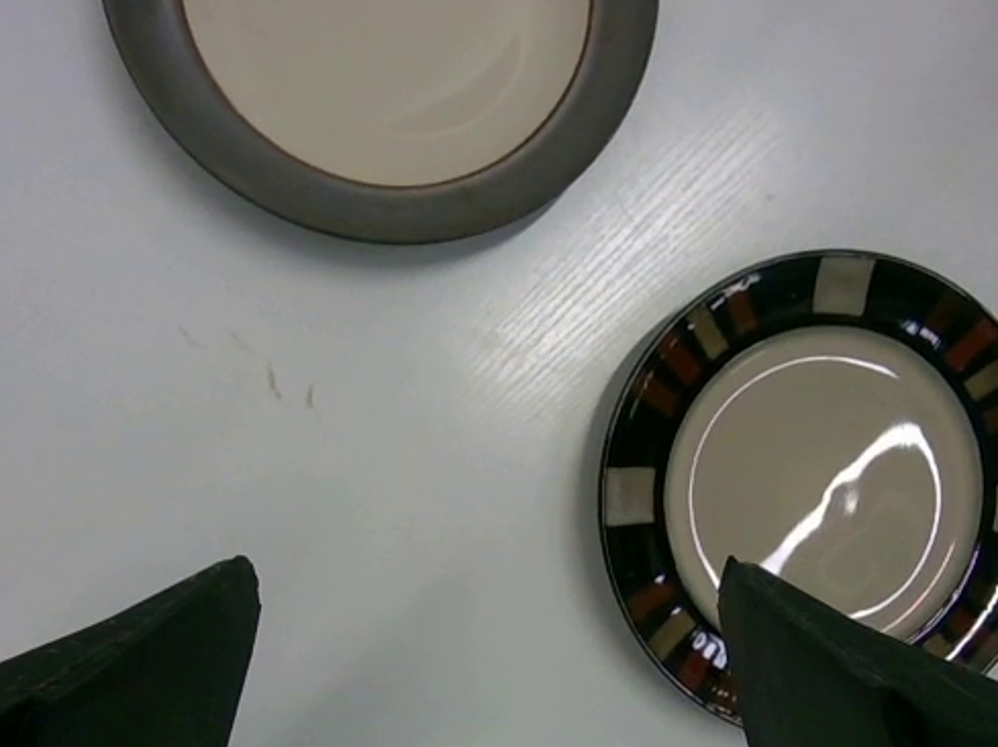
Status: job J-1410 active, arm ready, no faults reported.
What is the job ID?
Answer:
J-1410
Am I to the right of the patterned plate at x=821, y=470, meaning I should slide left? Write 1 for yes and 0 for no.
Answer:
0
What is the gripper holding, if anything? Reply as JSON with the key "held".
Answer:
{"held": null}
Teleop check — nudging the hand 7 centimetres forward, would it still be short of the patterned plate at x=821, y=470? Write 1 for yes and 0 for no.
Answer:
1
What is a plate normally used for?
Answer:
Serving or eating food
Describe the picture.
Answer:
Two plates with cream centres, one with a plain grey rim and one with a dark rim patterned with coloured blocks, lie on a pale surface, with two dark gripper fingers in view at the bottom.
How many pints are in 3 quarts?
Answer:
6 pints
